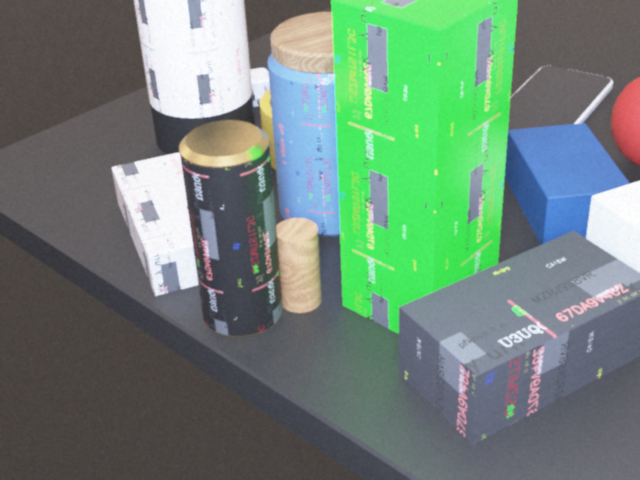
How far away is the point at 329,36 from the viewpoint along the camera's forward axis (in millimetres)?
659

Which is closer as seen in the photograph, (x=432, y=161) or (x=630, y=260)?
(x=432, y=161)

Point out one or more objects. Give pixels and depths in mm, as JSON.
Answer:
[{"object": "phone", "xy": [556, 98], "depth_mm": 871}, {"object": "can", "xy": [233, 226], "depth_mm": 574}]

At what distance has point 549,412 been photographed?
0.56 m

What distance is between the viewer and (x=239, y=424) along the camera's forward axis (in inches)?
73.73

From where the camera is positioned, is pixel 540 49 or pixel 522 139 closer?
pixel 522 139

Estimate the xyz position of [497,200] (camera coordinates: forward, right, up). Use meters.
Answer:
(0.604, 0.110, 0.025)

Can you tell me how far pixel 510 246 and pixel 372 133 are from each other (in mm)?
190

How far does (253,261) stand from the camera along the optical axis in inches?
23.33

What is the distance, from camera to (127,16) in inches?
144.67

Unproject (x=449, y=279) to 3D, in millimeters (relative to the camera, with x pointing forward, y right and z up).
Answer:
(593, 79, -24)

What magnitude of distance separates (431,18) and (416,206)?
11.1 centimetres

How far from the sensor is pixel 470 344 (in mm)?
532

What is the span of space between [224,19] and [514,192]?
0.27 meters

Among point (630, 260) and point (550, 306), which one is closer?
point (550, 306)

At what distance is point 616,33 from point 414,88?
1.859ft

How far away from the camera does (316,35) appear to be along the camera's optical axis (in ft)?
2.17

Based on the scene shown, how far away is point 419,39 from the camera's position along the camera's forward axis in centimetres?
50.1
